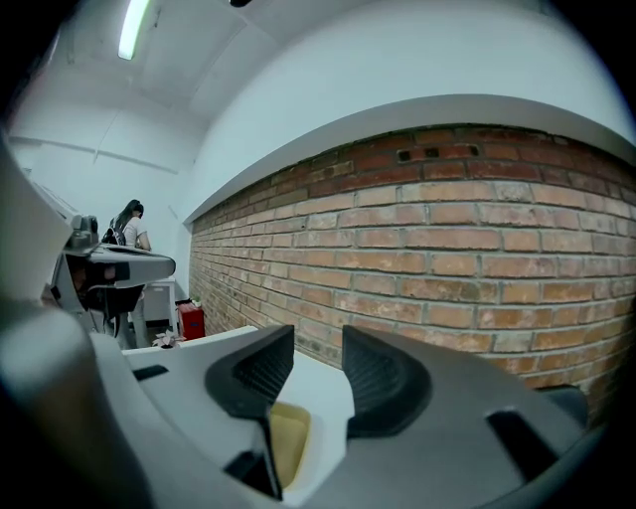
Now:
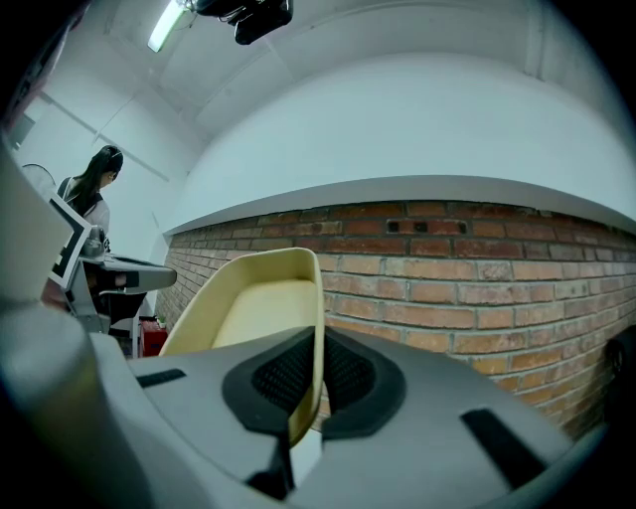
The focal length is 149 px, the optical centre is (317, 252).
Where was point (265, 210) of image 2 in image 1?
[275, 167]
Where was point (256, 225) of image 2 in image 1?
[270, 185]
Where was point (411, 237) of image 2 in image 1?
[424, 162]
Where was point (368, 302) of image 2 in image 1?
[388, 231]
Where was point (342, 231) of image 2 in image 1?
[354, 169]
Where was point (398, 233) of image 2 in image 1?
[410, 161]
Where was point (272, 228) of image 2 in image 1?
[286, 183]
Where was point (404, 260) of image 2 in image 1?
[420, 186]
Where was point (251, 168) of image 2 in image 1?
[255, 132]
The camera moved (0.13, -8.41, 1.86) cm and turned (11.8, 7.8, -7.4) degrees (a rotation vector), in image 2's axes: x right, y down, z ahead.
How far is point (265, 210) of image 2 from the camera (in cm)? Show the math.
In image 1: (275, 167)
Lens distortion: too large to triangulate
Estimated depth: about 54.1 cm
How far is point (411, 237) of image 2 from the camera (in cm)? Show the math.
In image 1: (424, 162)
Lens distortion: too large to triangulate
Estimated depth: about 35.5 cm
